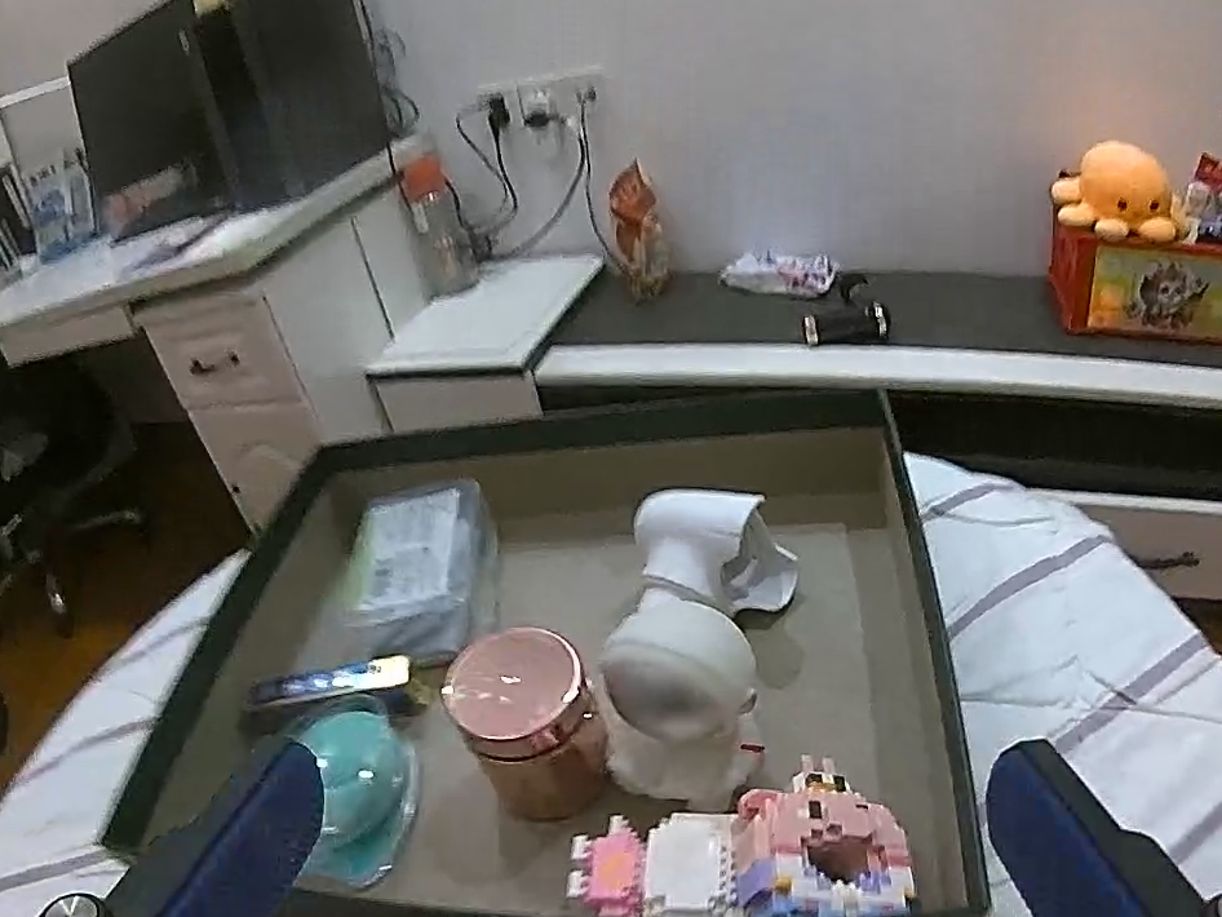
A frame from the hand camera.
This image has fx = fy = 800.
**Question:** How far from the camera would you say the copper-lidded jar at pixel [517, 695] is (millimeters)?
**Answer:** Around 238 mm.

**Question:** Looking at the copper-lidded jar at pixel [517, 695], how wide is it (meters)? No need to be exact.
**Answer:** I'd put it at 0.04 m.

